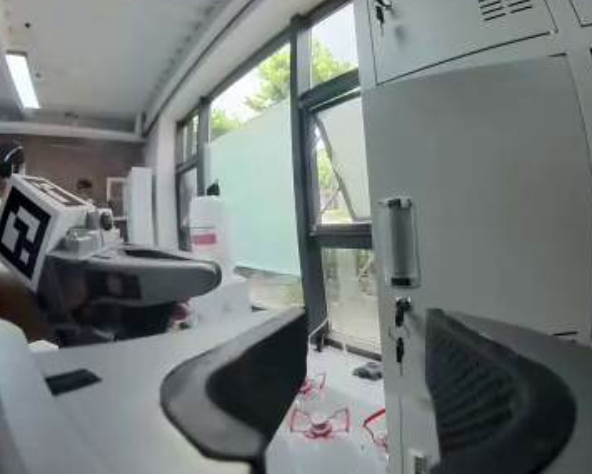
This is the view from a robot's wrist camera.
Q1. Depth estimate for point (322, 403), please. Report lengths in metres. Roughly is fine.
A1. ~1.04 metres

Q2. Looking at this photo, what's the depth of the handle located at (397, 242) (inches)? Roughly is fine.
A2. ~11 inches

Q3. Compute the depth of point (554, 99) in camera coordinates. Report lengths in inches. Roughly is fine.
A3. ~6 inches

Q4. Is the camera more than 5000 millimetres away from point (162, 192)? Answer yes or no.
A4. no

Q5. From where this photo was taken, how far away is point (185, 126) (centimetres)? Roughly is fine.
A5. ~339 centimetres

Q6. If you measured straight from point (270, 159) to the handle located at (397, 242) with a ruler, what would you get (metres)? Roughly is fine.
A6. ~1.71 metres

